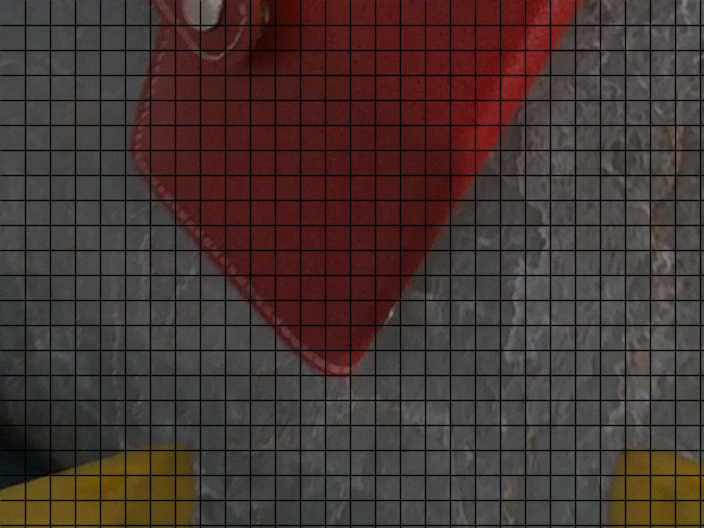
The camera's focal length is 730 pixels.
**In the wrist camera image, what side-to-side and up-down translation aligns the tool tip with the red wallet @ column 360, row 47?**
7 millimetres left, 45 millimetres up

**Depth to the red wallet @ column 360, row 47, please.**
116 millimetres

